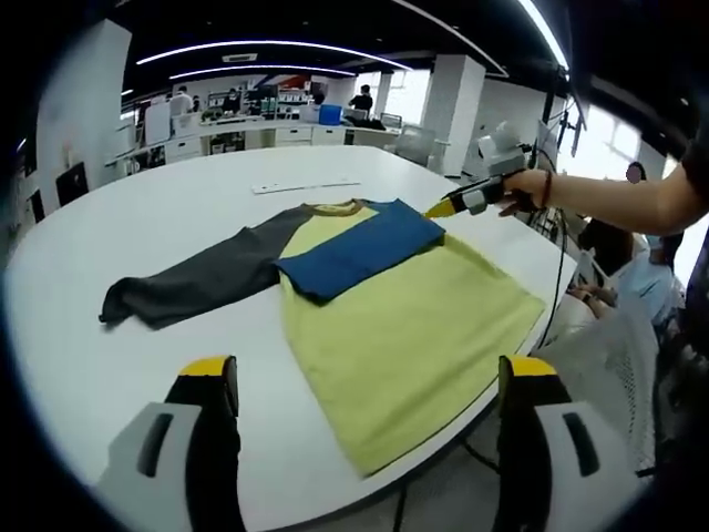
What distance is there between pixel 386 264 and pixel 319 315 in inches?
5.13

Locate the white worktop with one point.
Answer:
(134,234)

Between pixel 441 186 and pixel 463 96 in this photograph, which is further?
pixel 463 96

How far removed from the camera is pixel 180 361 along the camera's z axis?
0.527ft

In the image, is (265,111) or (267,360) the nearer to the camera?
(267,360)

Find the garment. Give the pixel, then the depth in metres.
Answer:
(410,333), 0.247 metres

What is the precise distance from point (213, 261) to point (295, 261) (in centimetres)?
12.3

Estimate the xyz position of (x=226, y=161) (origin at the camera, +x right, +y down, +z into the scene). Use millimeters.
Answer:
(-528, -379, 718)

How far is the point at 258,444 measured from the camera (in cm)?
12.6

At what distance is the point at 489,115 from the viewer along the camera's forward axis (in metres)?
3.89

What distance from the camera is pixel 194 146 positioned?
4.975 ft

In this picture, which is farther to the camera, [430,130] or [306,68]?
[306,68]

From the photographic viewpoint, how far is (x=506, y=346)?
0.24 metres

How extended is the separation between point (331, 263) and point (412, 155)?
2.82m

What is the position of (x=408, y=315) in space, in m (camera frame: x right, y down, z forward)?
(0.050, 0.064, 0.267)

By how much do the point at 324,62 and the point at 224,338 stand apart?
7511mm

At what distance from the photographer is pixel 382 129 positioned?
8.822 feet

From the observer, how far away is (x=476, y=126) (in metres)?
4.23

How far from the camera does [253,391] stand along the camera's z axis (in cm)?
16.3
